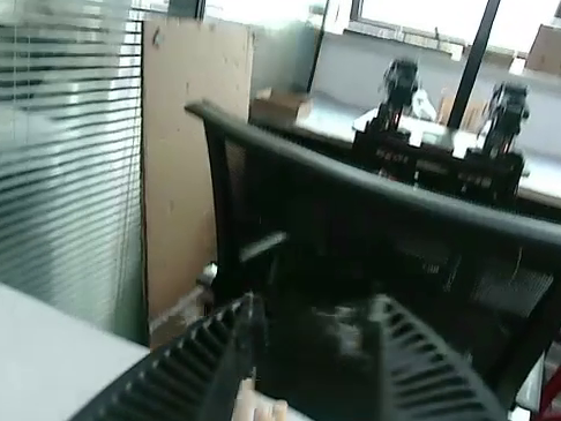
Pixel x=222, y=125 and pixel x=423, y=374: which of them is farther from the lens? Use a full sentence. -> Looking at pixel x=222, y=125 and pixel x=423, y=374, the one further back is pixel x=222, y=125.
Pixel x=59, y=366 and pixel x=292, y=118: which of them is farther from the lens? Use a full sentence. -> Looking at pixel x=59, y=366 and pixel x=292, y=118, the one further back is pixel x=292, y=118.
Pixel x=360, y=87 and pixel x=207, y=386: which of them is farther from the lens? Use a full sentence. -> Looking at pixel x=360, y=87 and pixel x=207, y=386, the one further back is pixel x=360, y=87.
Tell me how far into the scene pixel x=34, y=336 sits, measured from the camera. In cm, please. Use a full sentence. -> From where the picture was taken, pixel x=34, y=336 is about 47.1 centimeters away.
